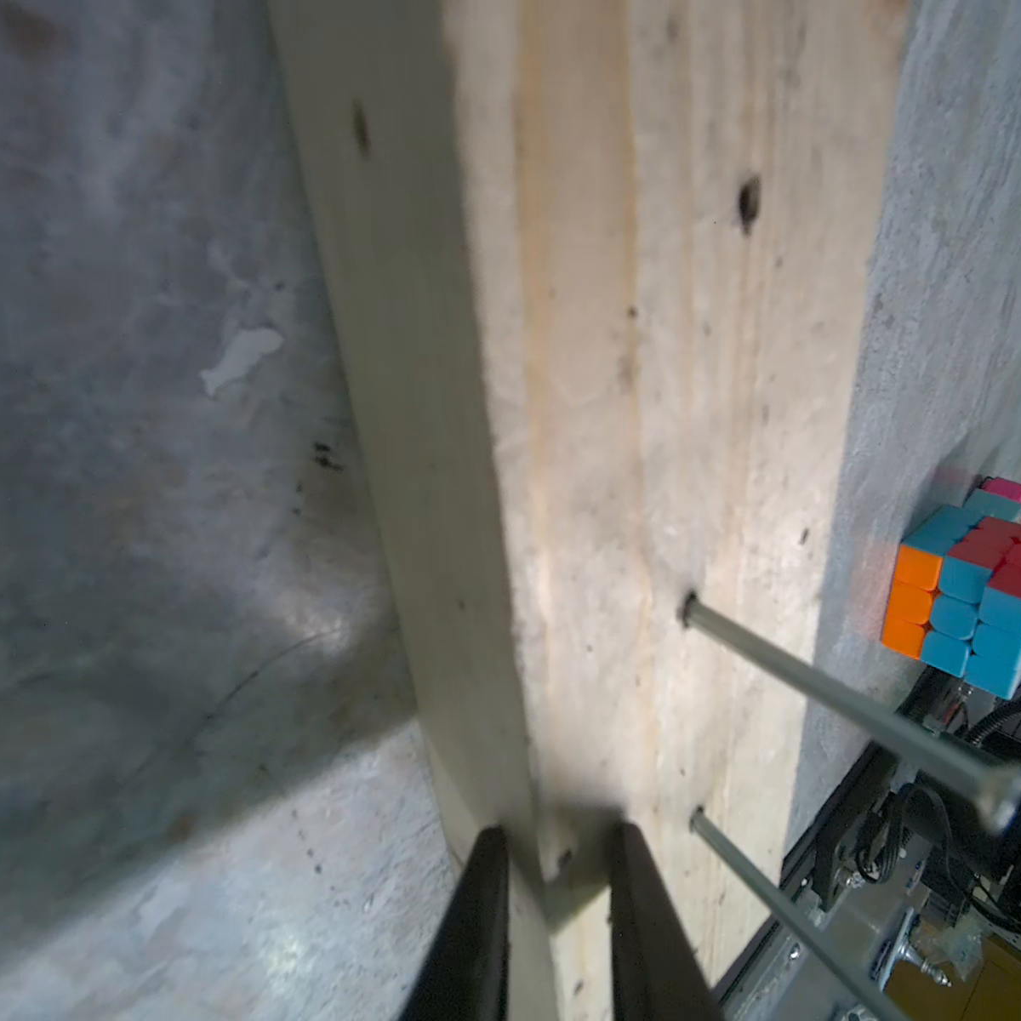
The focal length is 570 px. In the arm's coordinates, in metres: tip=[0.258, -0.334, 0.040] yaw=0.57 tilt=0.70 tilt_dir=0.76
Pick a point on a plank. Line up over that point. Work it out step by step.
Plank: pixel (594, 182)
Going straight down, the gripper lands at: (557, 845)
Gap right in the image ≈ -0.004 m
Gap up in the image ≈ 0.089 m
Image right, in the arm's axes = (cos(yaw), sin(yaw)) = (cos(0.57), sin(0.57)) = (0.842, 0.540)
Image up, in the arm's axes = (-sin(yaw), cos(yaw)) = (-0.540, 0.842)
Move = gap right * image right + gap up * image up = -0.004 * (0.842, 0.540) + 0.089 * (-0.540, 0.842) = (-0.051, 0.073) m
New position = tip + move = (0.258, -0.334) + (-0.051, 0.073) = (0.207, -0.261) m
Distance to move = sqrt((-0.051)^2 + 0.073^2) = 0.089 m
Lined up already (within 0.02 m)? 0.089 >= 0.02, so no
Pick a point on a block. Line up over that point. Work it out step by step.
Block: pixel (951, 611)
Going straight down, the gripper lands at: (557, 845)
Gap right in the image ≈ 0.235 m
Gap up in the image ≈ -0.044 m (as if seen from straight overhead; perspective puts the point's pixel above the landing spot)
Image right, in the arm's axes = (cos(yaw), sin(yaw)) = (cos(0.57), sin(0.57)) = (0.842, 0.540)
Image up, in the arm's axes = (-sin(yaw), cos(yaw)) = (-0.540, 0.842)
Move = gap right * image right + gap up * image up = 0.235 * (0.842, 0.540) + (-0.044) * (-0.540, 0.842) = (0.222, 0.090) m
New position = tip + move = (0.258, -0.334) + (0.222, 0.090) = (0.480, -0.244) m
Distance to move = sqrt(0.222^2 + 0.090^2) = 0.240 m
Lined up already (within 0.02 m)? 0.240 >= 0.02, so no
